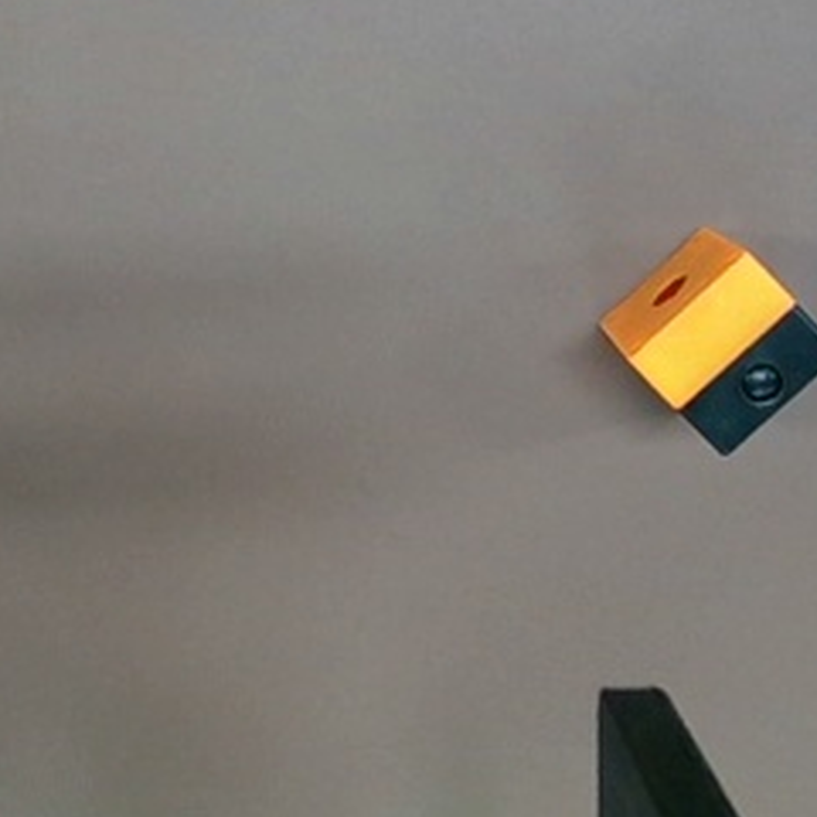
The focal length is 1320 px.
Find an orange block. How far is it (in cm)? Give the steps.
Location: (709, 301)
Endpoints: (638, 366), (757, 259)
Span in the image = sqrt((757 - 638)^2 + (366 - 259)^2) = 160 px
True span: about 7.0 cm
Distance from the camera = focal length * true span / span in the image = 1320 * 7.0 / 160 = 57.8 cm
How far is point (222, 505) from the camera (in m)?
0.682
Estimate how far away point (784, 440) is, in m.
0.664
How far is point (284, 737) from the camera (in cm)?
70.3
